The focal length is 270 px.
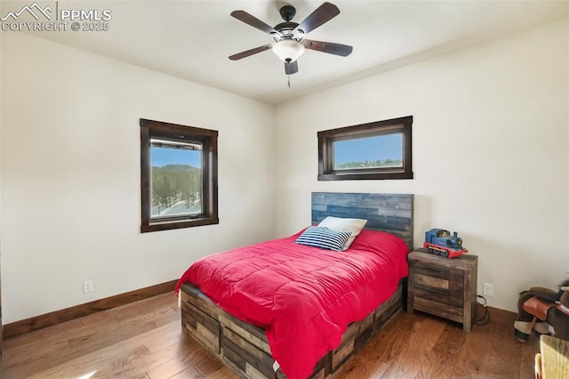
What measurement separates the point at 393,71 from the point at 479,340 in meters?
2.78

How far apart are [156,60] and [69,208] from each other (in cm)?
174

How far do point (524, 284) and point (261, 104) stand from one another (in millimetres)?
3841

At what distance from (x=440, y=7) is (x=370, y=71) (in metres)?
1.15

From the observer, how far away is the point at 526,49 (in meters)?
2.32

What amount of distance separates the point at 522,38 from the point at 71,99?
13.7 ft

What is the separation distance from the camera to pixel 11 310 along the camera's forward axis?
2.28 metres

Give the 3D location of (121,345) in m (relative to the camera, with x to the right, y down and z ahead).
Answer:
(-1.32, 1.26, 2.15)

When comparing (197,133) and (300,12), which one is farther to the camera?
(197,133)

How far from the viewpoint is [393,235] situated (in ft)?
9.68

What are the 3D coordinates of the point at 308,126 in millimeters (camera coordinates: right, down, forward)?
(365, -934, 3961)

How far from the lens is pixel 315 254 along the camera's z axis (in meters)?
2.48

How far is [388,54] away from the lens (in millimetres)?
2717

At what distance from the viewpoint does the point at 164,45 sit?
2535mm

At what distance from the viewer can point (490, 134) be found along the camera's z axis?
97.8 inches

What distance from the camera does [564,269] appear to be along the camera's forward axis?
2.17 meters

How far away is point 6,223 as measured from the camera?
226 centimetres

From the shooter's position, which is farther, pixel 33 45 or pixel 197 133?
pixel 197 133

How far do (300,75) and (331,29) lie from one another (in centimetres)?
98

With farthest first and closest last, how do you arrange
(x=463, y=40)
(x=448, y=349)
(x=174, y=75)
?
(x=174, y=75) → (x=463, y=40) → (x=448, y=349)

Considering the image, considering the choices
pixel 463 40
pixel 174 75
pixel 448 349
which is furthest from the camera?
pixel 174 75

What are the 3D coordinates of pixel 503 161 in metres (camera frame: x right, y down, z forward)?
(1.99, -0.25, 2.42)
